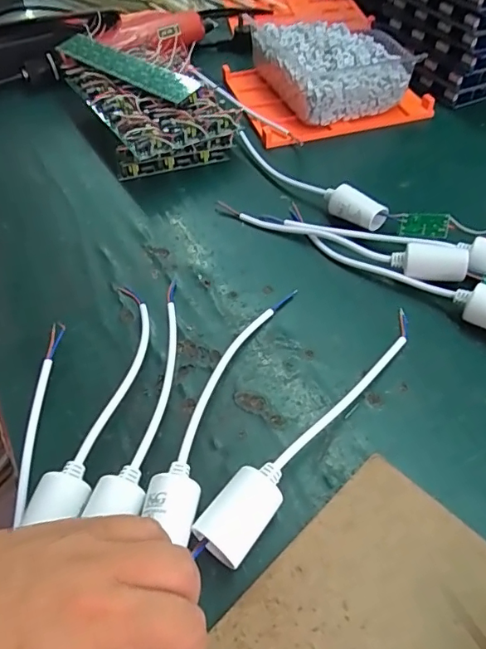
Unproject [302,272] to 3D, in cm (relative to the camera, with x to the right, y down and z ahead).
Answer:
(4.6, -4.0, 38.6)

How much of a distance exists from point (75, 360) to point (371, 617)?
0.773 ft

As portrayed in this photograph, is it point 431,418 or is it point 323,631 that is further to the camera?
point 431,418

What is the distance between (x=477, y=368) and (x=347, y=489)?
0.421 feet

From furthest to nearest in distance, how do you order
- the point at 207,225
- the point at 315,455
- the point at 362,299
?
the point at 207,225 → the point at 362,299 → the point at 315,455

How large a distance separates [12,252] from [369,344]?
11.79 inches

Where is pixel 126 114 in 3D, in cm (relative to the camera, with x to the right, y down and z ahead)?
(-11.1, -19.9, 47.1)

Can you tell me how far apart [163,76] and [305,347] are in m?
0.309

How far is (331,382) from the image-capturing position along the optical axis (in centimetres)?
32.2

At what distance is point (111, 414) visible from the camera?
30.4cm

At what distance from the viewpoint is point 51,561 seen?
0.187 meters

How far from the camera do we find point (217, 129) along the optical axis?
0.464 meters

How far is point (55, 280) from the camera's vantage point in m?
0.390

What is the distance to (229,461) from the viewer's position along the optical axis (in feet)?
0.956

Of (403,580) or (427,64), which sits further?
(427,64)

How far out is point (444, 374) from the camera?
1.071 feet

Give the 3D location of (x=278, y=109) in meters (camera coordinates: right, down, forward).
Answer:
(0.039, -0.237, 0.548)

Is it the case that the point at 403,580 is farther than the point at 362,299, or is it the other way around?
the point at 362,299

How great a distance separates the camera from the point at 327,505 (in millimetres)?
272

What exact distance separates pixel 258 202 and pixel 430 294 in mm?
177

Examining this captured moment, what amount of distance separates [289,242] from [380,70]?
0.746 feet

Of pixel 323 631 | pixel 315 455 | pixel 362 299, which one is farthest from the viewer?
pixel 362 299

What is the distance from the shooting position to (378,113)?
518 millimetres
